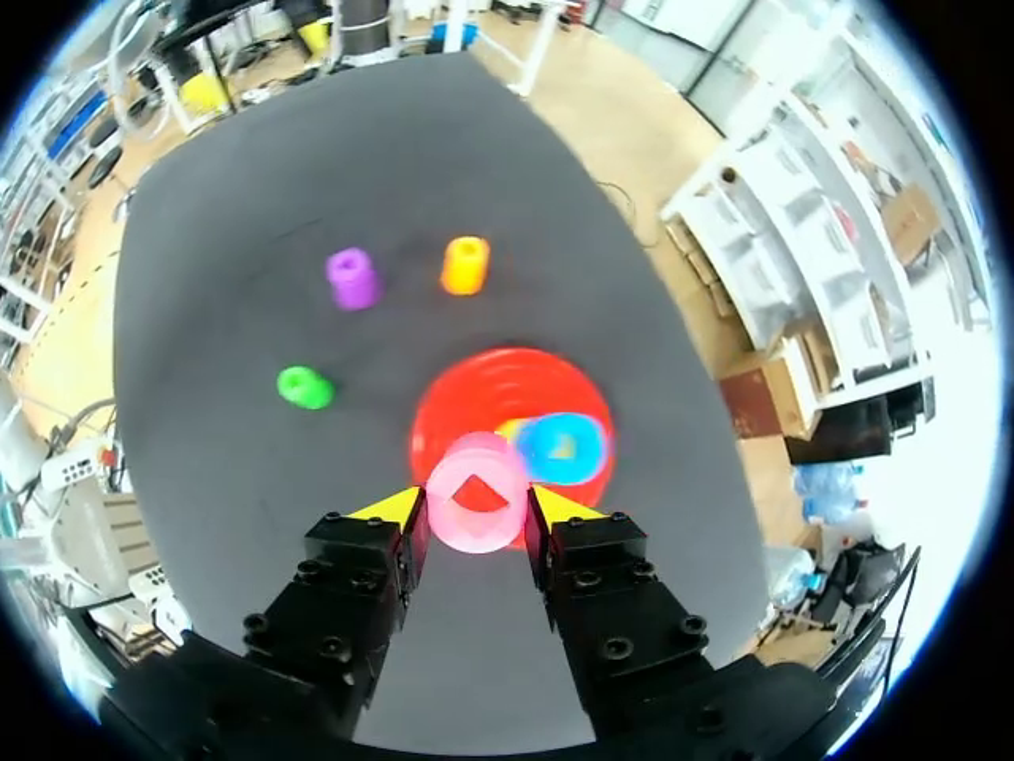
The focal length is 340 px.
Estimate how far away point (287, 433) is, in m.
0.256
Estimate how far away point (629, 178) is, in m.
1.398
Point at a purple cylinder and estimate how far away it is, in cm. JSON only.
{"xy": [352, 278], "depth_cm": 24.3}
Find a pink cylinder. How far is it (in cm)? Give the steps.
Location: (476, 533)
Opposite edges: (426, 493), (526, 493)
Size in pixels = 526 - 426 = 100 px
True size ≈ 3.6 cm
Distance from the camera = focal length * true size / size in pixels = 340 * 3.6 / 100 = 12.2 cm
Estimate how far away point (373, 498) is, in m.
0.257
